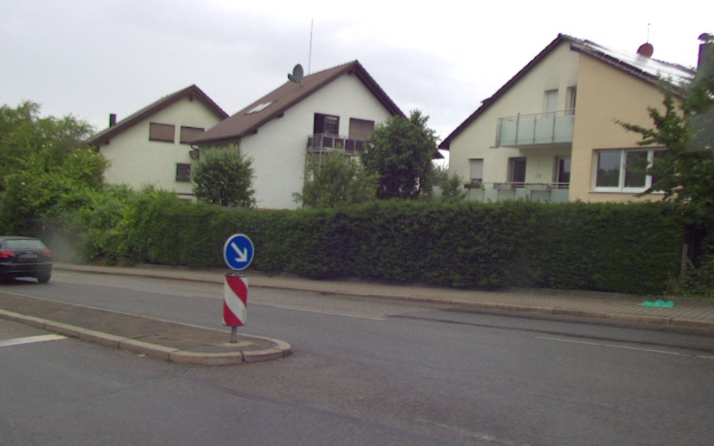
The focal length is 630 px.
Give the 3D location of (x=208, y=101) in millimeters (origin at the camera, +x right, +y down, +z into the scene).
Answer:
(-11872, -9507, 49904)

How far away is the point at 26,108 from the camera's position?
1640 inches

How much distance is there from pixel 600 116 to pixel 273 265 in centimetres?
1270

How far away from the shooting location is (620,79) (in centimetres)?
2164

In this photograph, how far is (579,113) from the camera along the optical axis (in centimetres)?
2316

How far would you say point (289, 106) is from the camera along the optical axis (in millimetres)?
36395

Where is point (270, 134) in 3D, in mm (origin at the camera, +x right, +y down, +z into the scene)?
(-5098, -5039, 36691)

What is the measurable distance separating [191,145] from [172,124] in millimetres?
7683

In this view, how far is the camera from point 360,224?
60.4ft

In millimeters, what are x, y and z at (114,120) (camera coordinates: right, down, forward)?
(-20092, -8235, 51678)

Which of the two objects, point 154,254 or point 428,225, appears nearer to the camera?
point 428,225

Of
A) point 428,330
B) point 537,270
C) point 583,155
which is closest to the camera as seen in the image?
point 537,270

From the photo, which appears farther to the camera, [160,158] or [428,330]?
[160,158]

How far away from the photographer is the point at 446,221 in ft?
54.0

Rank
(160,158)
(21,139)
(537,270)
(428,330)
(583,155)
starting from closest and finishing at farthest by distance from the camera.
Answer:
(537,270) < (428,330) < (583,155) < (21,139) < (160,158)

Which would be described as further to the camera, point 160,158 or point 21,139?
point 160,158

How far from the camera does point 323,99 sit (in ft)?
126

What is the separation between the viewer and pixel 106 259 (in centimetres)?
2864

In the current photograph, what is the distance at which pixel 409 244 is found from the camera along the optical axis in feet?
56.3

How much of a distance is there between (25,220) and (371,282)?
2722cm

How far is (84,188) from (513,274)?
93.4ft

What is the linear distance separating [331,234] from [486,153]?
13337 mm

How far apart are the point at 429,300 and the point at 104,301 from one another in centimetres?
762
